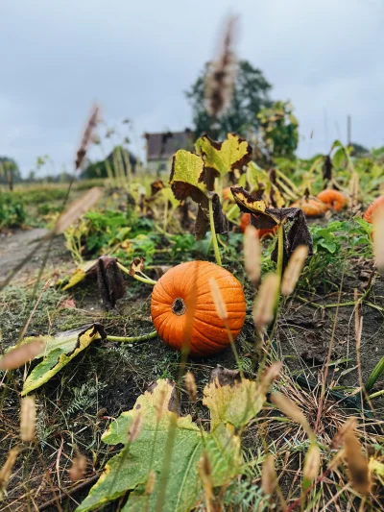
Question: Can the hand, opened 30 centimetres, get around the large orange pumpkin located at (204, 310)? Return a boolean.
Answer: True

Question: Need to know how long the withered brown leaf located at (274, 219) is before moving on. Say it as you would aloud.
Answer: Twenty-four centimetres

Question: Roughly how far is the vine stem located at (278, 274) from the large orange pumpkin located at (204, 310) in the actual scene? Say it as you would aloud.
Answer: Nineteen centimetres

Question: need width of the vine stem located at (278, 274)
Say it as you would aloud.
Answer: One centimetre

